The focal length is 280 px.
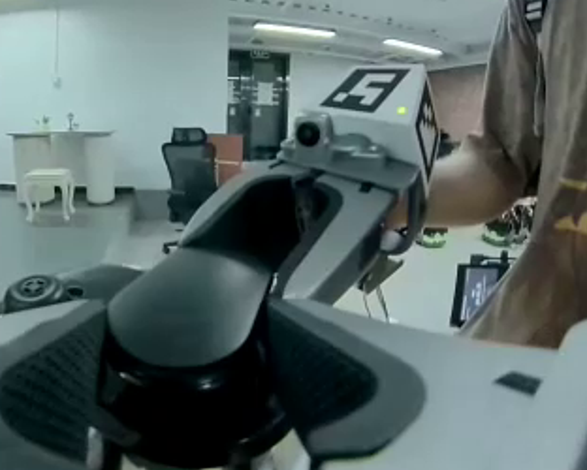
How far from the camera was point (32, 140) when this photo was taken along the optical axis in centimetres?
178.2

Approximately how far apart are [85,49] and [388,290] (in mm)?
3649

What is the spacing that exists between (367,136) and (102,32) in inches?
130.86

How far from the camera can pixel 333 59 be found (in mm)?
4820

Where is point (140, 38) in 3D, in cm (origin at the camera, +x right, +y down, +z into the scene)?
(-149.1, -206.4, 218.5)

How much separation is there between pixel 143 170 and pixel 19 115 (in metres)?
1.610

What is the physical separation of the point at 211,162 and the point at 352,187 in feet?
8.089

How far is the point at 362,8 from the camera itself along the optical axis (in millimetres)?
3430

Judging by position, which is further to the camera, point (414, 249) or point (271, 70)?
point (271, 70)

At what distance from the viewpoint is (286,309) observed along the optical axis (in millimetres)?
92

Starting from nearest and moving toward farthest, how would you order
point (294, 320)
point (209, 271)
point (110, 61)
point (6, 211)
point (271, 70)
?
point (294, 320), point (209, 271), point (6, 211), point (110, 61), point (271, 70)

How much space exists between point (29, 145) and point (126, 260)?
60.03 inches

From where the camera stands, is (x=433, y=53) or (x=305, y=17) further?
(x=433, y=53)

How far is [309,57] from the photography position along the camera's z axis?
4.585 meters

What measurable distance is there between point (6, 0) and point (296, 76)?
14.849 ft

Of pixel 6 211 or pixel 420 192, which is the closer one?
pixel 420 192

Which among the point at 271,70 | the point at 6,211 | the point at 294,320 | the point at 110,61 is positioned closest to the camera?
the point at 294,320

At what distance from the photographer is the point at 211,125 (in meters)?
2.905

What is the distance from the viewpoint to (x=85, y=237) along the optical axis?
67.94 inches

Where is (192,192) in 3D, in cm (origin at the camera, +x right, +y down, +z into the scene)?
(-85.5, -35.2, 234.0)

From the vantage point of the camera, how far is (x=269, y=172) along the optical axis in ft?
0.662

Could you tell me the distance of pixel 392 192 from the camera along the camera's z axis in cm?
16.9

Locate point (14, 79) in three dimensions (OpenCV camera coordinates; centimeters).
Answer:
(-288.5, -157.5, 169.7)
